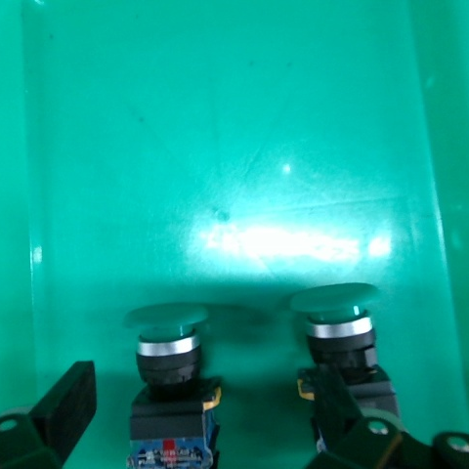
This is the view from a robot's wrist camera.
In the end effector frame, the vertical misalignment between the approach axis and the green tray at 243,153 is ten centimetres up.
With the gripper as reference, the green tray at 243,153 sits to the right.
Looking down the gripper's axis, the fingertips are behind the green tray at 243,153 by four centimetres.
